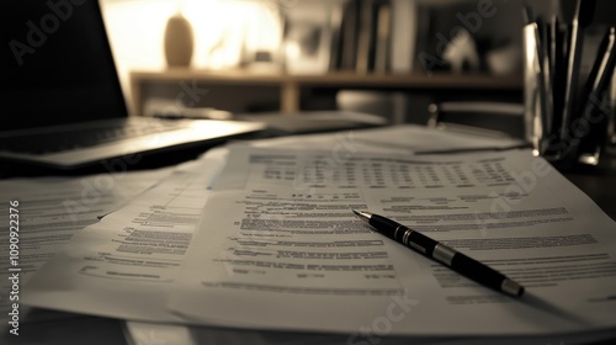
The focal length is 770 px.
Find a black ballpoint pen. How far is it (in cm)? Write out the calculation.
Location: (442, 254)
Edges: (352, 210), (522, 293)
Apparent span = sqrt((522 - 352)**2 + (293 - 210)**2) = 189 px
True span ~ 12.0 cm
Depth = focal length * true span / apparent span = 770 * 12.0 / 189 = 48.9 cm
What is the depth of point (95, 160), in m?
0.625
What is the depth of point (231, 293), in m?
0.462
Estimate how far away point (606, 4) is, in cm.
67.8
